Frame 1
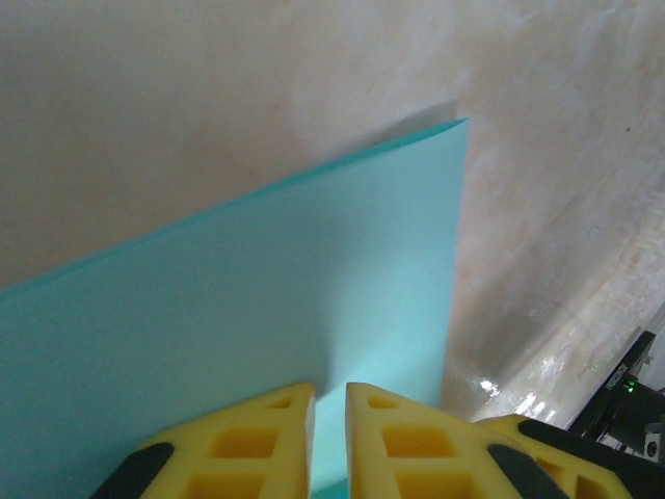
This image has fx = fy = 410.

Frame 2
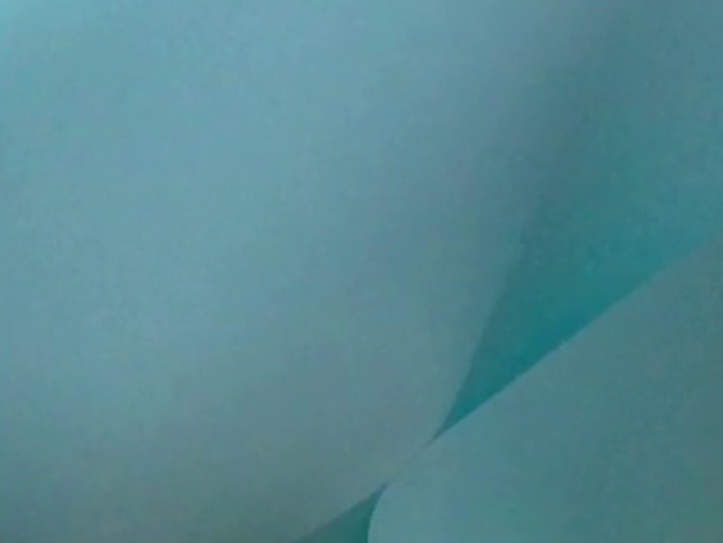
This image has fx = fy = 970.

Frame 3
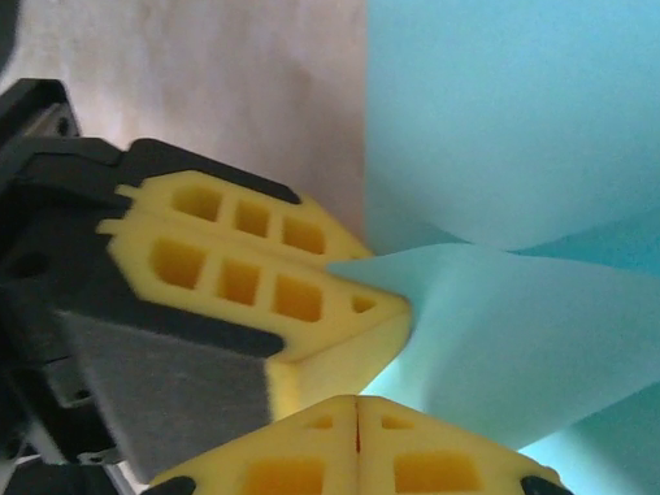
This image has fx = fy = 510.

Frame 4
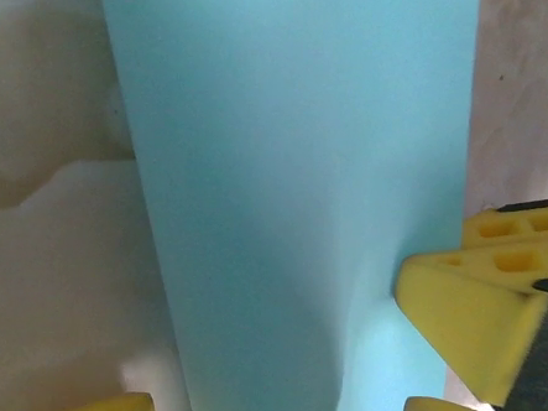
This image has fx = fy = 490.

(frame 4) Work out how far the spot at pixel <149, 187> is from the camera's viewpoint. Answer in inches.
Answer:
3.5
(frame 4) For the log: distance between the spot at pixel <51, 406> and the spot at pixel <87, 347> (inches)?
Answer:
0.5
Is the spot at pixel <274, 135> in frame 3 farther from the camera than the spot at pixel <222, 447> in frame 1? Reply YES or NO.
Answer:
YES.
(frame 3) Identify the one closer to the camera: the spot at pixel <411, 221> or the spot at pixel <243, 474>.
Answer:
spot at pixel <243, 474>
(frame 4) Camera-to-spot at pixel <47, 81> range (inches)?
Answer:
3.0
